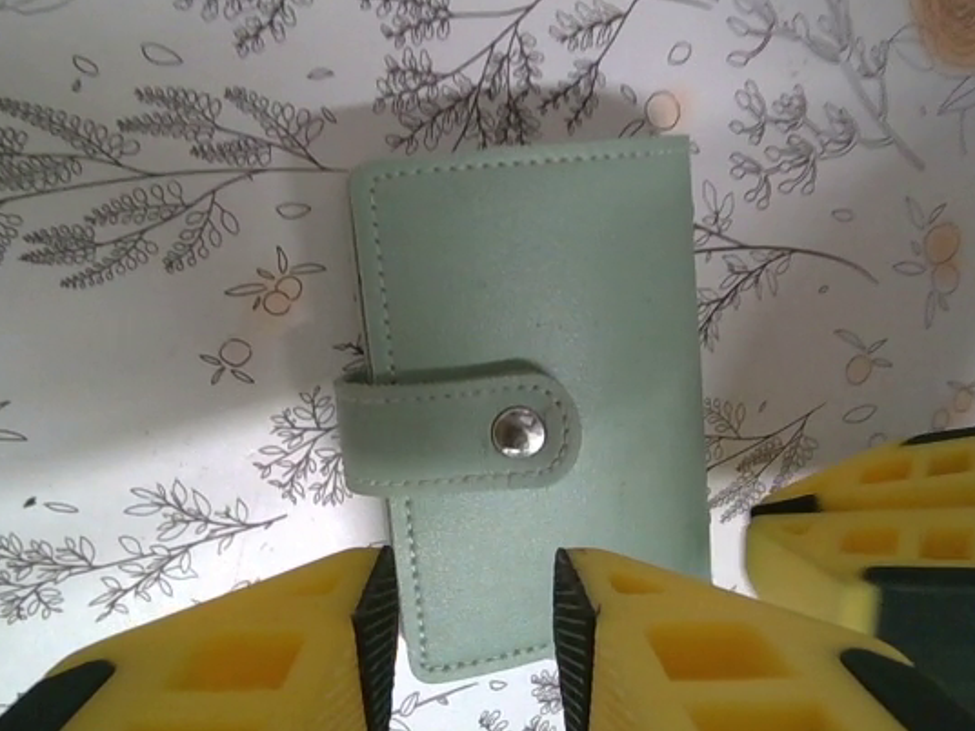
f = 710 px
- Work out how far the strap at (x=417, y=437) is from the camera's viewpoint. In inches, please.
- Around 5.2 inches
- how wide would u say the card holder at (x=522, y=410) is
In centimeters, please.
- Around 7.6 centimeters
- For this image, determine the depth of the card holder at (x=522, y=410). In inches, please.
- Around 5.2 inches
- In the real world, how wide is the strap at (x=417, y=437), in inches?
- Around 0.8 inches
